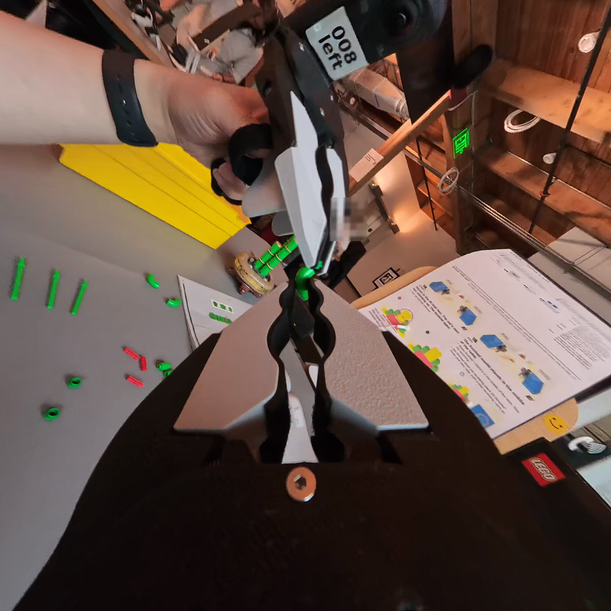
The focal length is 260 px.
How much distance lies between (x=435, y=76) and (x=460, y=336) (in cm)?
373.6

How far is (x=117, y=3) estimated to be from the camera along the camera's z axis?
4.135 feet

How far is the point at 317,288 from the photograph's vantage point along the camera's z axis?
0.123m

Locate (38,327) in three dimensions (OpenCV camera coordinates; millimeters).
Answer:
(-221, 18, 212)

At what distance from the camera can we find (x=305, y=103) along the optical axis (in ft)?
0.540

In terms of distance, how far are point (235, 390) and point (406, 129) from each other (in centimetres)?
417.8

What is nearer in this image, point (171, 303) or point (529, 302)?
point (171, 303)

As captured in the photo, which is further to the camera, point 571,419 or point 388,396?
point 571,419

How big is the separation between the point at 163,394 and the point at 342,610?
0.061 metres

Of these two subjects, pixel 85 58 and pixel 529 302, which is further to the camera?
pixel 529 302

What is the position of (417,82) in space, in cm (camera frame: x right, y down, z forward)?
(123.3, -244.8, 281.9)

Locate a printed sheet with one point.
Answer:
(495, 330)

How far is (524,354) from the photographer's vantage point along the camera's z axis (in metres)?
0.413

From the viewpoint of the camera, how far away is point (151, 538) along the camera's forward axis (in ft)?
0.142

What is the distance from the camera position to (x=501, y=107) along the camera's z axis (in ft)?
11.033

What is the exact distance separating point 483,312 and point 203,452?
53.0 cm

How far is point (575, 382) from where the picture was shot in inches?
14.89

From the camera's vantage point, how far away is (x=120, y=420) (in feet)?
0.707
